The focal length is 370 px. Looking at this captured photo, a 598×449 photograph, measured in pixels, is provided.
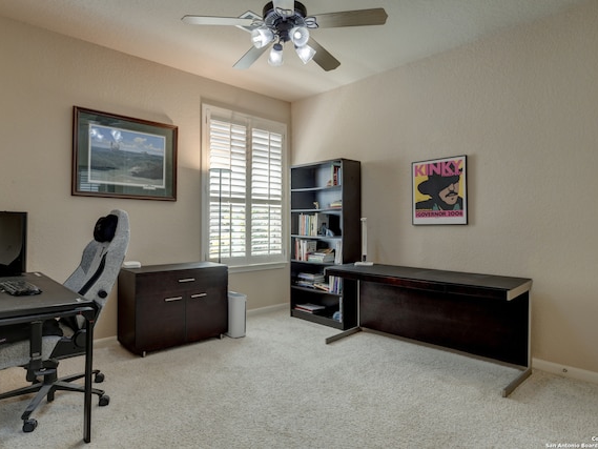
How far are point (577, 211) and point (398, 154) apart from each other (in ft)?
5.31

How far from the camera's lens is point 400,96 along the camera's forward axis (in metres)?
3.81

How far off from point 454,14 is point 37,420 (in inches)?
151

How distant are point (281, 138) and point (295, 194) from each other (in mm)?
843

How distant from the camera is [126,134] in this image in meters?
3.53

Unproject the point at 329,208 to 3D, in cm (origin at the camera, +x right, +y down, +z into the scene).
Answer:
(34, -17, 413)

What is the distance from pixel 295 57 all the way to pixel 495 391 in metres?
3.24

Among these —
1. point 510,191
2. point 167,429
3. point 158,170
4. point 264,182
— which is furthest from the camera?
point 264,182

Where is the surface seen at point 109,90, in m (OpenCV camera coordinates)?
(-1.74, -1.23, 3.45)

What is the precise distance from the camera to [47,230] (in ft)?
10.2

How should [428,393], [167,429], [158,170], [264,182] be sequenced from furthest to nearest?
[264,182] → [158,170] → [428,393] → [167,429]

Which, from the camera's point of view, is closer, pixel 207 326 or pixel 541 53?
pixel 541 53

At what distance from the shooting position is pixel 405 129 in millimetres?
3776

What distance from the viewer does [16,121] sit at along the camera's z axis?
2975 millimetres

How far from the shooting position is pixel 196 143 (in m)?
4.04

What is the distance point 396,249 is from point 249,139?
2134mm

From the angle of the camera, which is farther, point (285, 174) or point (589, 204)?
point (285, 174)

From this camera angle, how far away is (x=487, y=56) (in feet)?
10.5

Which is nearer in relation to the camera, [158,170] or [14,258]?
[14,258]

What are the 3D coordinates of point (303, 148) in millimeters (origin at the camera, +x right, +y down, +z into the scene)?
(54, -977, 4836)

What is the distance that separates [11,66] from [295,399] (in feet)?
10.8

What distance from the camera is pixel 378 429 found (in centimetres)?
204

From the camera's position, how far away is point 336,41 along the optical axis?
3.29m
